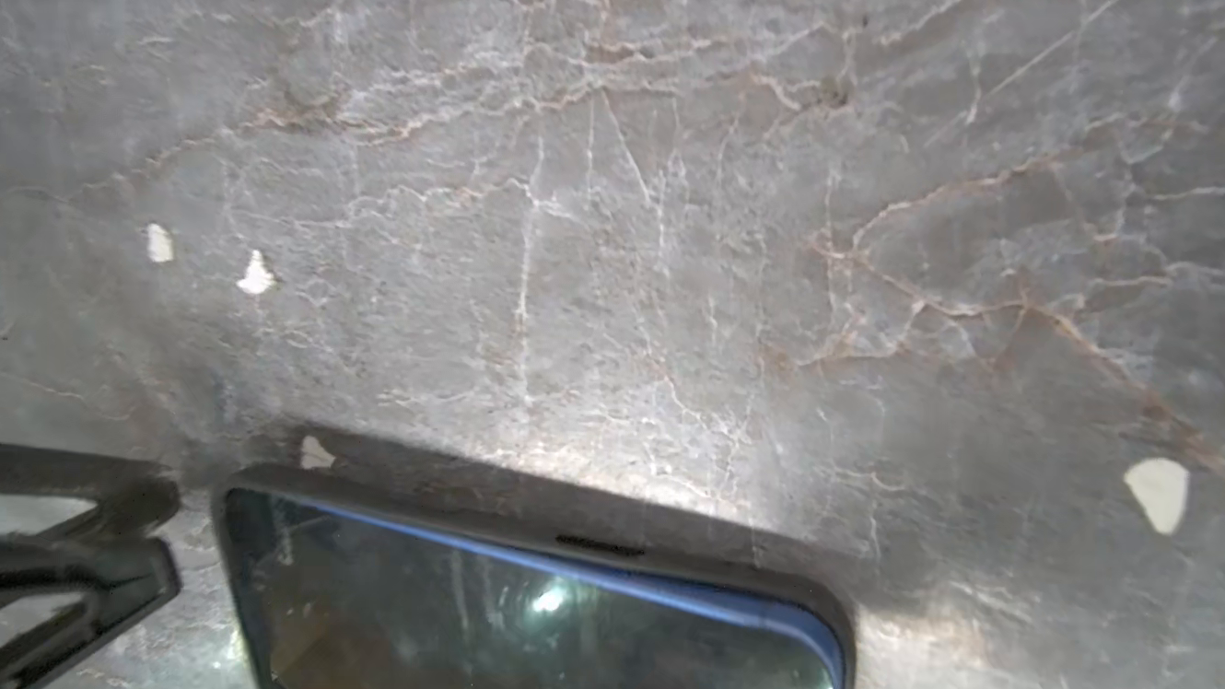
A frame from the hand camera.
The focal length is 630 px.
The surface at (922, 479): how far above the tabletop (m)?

0.000 metres

